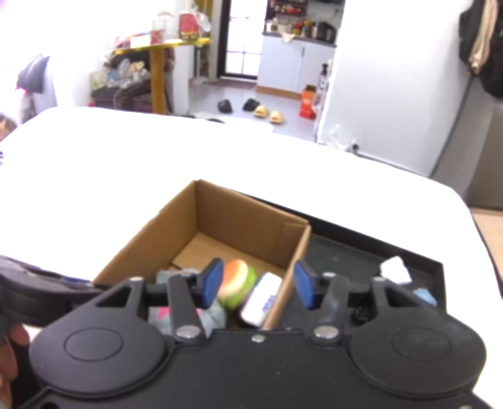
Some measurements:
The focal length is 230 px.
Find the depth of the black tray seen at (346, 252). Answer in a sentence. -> It's about 13.3 in away.
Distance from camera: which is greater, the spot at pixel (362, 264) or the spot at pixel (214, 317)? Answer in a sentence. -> My answer is the spot at pixel (362, 264).
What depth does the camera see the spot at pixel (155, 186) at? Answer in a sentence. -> I'd say 16.7 in.
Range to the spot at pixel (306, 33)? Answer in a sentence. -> It's about 81.7 in away.
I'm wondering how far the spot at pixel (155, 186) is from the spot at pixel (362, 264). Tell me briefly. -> Best guess: 15.4 in.
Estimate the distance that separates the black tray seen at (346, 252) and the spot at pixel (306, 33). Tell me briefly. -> Around 107.3 in, point to point.
